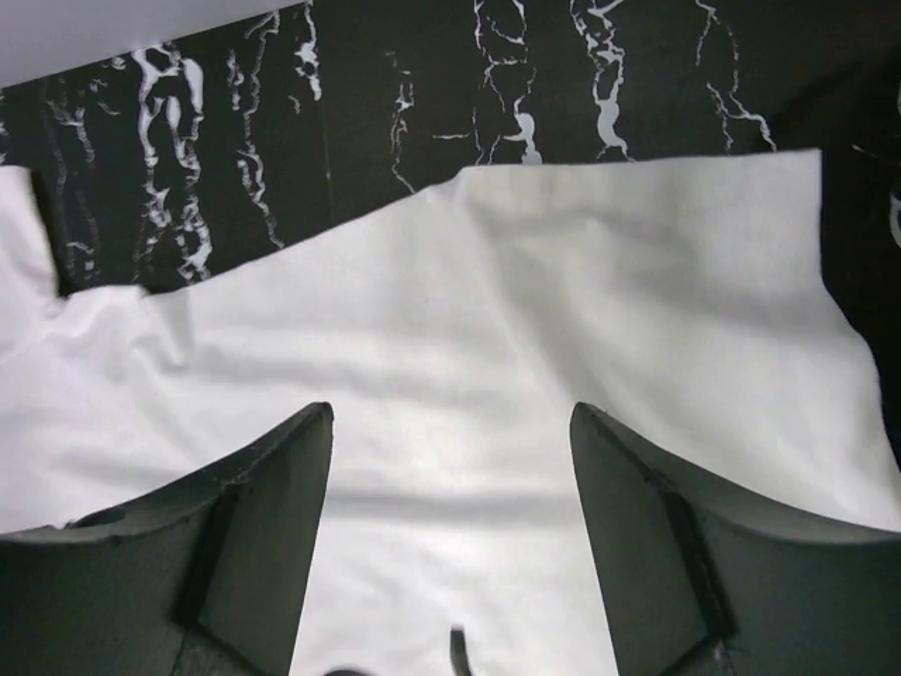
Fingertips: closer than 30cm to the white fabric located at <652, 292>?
Yes.
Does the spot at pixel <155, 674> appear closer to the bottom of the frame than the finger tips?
Yes.
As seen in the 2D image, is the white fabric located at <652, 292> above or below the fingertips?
Above.
